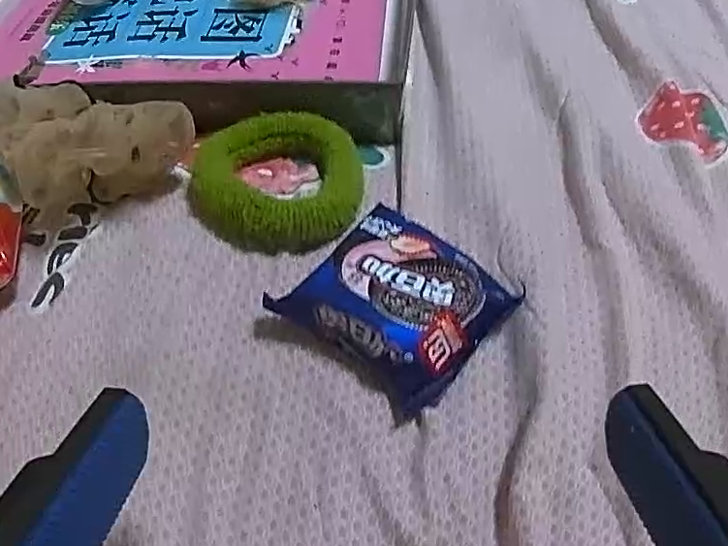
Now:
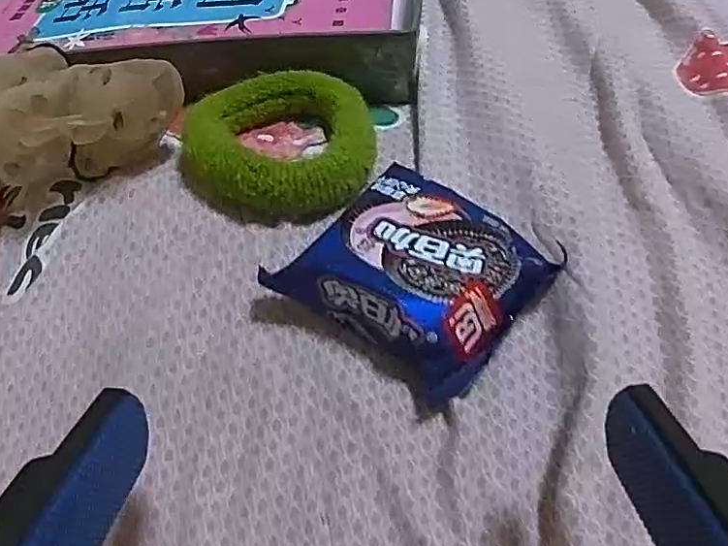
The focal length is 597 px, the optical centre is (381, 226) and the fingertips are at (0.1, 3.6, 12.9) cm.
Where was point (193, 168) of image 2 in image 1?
[202, 201]
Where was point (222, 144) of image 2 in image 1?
[229, 181]
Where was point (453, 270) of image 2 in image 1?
[427, 301]
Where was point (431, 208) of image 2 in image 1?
[411, 247]
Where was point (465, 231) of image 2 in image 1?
[439, 267]
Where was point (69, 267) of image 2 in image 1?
[90, 285]
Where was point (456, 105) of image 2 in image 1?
[436, 148]
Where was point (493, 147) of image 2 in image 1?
[467, 190]
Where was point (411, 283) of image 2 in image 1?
[392, 311]
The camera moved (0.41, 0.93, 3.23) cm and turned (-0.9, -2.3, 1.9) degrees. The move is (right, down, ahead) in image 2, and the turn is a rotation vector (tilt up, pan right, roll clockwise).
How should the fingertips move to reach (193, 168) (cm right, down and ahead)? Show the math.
Same point in image 1: (202, 201)
Lens distortion: small
Corrected for the turn = (202, 201) rotated by (0.9, 2.3, -1.9) degrees = (227, 197)
Shift in x = 227 - 193 = 34 px
Pixels from centre = 227 - 381 = -154 px
Depth = (focal length × move right - pixels from centre × move ahead) / shift = (597 × 0.41 - (-154) × 3.23) / 34 = (244.77 - (-497.42)) / 34 = 742.19 / 34 = 21.8 cm
Right of the camera ≈ -7.1 cm
Down from the camera ≈ -2.2 cm
Offset = (right, down, depth) - fingertips = (-7.1, -2.2, 21.8) - (0.1, 3.6, 12.9) = (-7.2, -5.8, 8.9) cm
Between the fingers? no
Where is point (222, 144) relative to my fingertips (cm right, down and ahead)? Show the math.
Same point in image 1: (229, 181)
Lens distortion: small
Corrected for the turn = (229, 181) rotated by (0.9, 2.3, -1.9) degrees = (253, 177)
Shift in y = 177 - 144 = 33 px
Pixels from centre = 177 - 226 = -49 px
Depth = (focal length × move down - pixels from centre × move ahead) / shift = (597 × 0.93 - (-49) × 3.23) / 33 = (555.21 - (-158.27)) / 33 = 713.48 / 33 = 21.6 cm
Right of the camera ≈ -5.9 cm
Down from the camera ≈ -3.1 cm
Offset = (right, down, depth) - fingertips = (-5.9, -3.1, 21.6) - (0.1, 3.6, 12.9) = (-6.0, -6.7, 8.7) cm
Between the fingers? no
